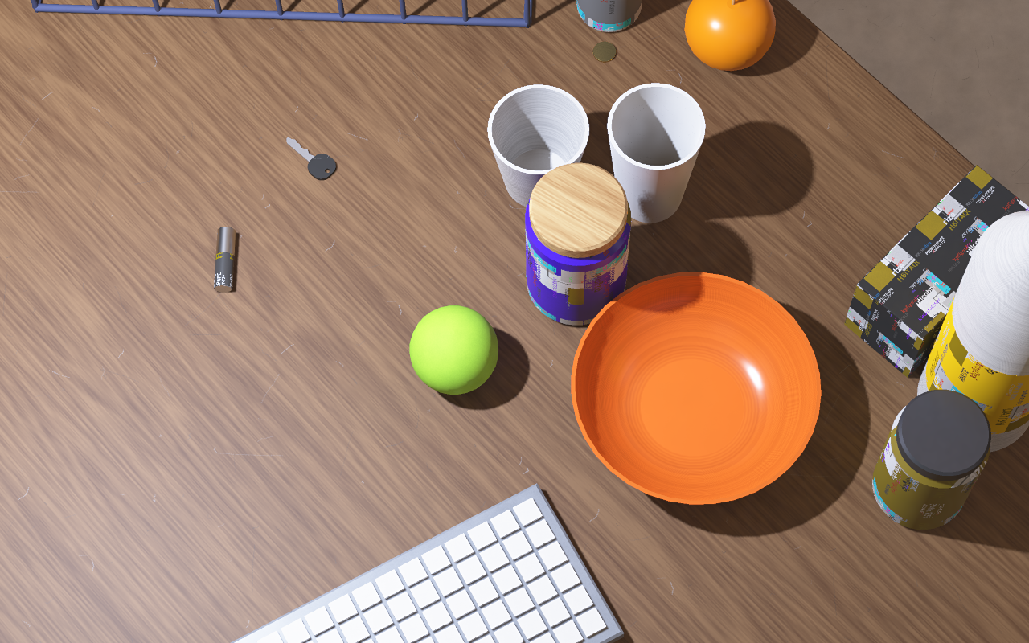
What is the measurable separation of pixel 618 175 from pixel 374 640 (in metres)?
0.394

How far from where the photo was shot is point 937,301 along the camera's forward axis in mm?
1604

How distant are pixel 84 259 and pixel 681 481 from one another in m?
0.497

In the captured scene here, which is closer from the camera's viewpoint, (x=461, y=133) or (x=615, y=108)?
(x=615, y=108)

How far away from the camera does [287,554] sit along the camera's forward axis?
1.614m

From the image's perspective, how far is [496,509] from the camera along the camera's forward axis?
1.611 metres

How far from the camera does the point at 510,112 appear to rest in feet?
5.531

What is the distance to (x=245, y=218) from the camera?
1.724 m

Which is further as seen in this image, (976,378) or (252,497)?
(252,497)

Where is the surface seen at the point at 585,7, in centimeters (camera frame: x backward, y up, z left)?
(-176.4, 25.3, -5.7)

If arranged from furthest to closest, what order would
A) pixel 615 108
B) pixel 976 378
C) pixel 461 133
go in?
pixel 461 133, pixel 615 108, pixel 976 378

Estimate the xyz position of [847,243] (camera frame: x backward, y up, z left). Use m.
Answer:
(-1.708, 0.060, -0.260)

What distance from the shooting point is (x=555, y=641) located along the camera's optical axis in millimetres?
1571

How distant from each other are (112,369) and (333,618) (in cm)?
26.7

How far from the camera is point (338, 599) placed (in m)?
1.583

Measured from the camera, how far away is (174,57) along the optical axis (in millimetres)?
1782

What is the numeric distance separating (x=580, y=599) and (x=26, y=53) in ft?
2.115
